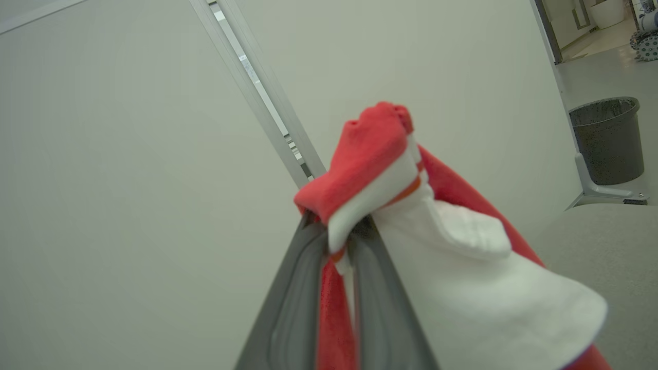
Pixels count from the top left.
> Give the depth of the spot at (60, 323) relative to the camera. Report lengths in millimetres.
I'd say 471 mm.
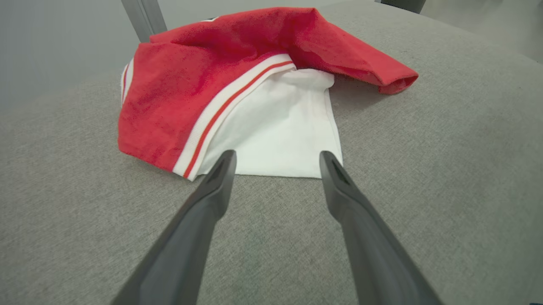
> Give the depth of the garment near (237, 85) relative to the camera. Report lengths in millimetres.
I'd say 175 mm.
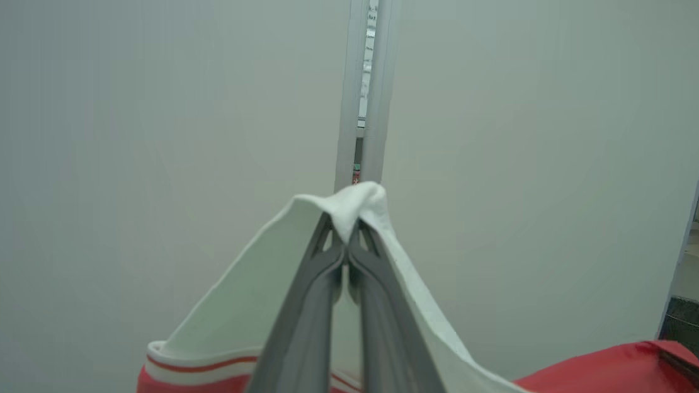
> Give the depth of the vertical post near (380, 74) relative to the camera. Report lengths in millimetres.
I'd say 519 mm.
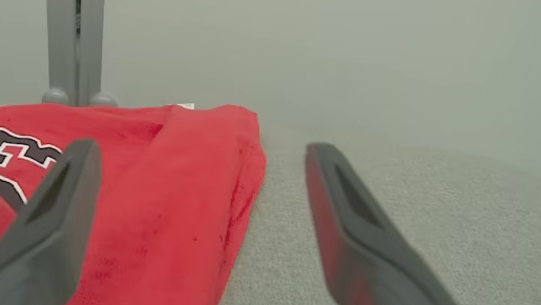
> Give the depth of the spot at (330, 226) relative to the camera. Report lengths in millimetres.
I'd say 91 mm.
